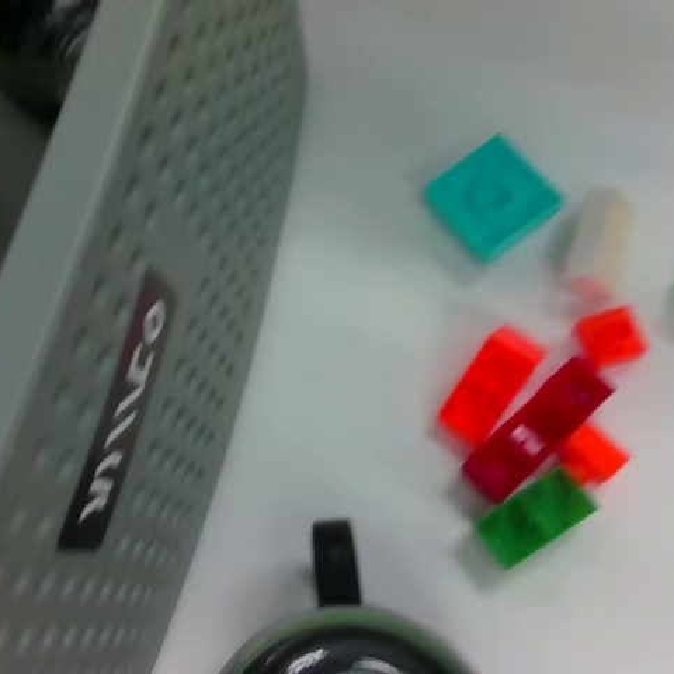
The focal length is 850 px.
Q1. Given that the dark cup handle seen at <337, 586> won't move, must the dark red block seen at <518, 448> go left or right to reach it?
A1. Left.

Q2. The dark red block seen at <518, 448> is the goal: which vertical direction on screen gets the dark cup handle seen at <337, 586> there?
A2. Up.

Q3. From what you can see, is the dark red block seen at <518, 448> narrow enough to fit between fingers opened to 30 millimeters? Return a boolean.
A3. True

